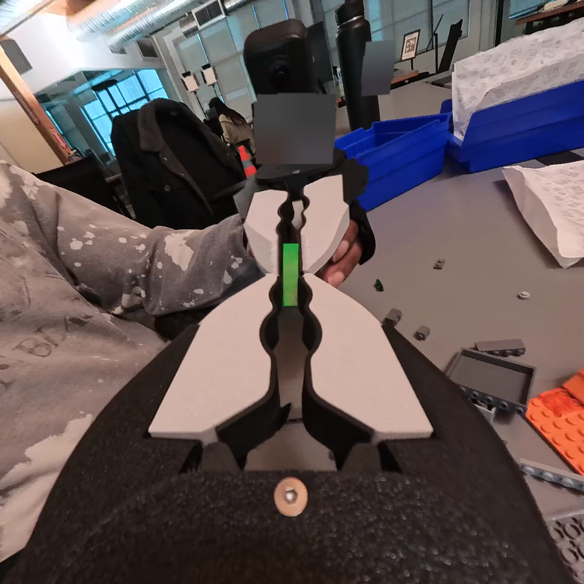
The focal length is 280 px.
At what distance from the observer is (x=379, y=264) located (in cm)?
38.4

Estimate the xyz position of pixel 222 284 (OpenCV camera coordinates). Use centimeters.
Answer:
(-9.1, -1.0, 36.6)

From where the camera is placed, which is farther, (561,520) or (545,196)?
(545,196)

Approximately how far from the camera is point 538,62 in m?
0.523

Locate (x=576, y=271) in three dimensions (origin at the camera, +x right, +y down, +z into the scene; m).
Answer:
(0.272, -0.019, 0.275)

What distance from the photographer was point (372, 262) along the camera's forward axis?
0.394 meters

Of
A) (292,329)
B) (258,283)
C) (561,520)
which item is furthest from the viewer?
(292,329)

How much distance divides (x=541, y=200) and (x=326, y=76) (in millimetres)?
5357

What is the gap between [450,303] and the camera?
11.43 inches

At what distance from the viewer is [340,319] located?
98 mm

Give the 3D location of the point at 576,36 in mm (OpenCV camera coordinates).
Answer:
(487, -439, 501)

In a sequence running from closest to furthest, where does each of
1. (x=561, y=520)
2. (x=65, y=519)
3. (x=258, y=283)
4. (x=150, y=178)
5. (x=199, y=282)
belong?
1. (x=65, y=519)
2. (x=258, y=283)
3. (x=561, y=520)
4. (x=199, y=282)
5. (x=150, y=178)

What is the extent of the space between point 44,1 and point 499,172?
5.317 m

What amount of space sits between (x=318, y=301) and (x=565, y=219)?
352 millimetres

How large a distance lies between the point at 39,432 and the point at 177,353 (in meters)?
0.275

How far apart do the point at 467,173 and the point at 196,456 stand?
0.641 meters

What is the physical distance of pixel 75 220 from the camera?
38.0 centimetres

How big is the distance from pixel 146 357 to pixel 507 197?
0.552 m

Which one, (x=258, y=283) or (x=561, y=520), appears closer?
(x=258, y=283)

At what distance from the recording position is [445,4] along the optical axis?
16.429 feet

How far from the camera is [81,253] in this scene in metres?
0.374

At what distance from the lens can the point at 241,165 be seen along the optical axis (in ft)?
7.842

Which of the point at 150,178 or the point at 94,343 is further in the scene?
the point at 150,178
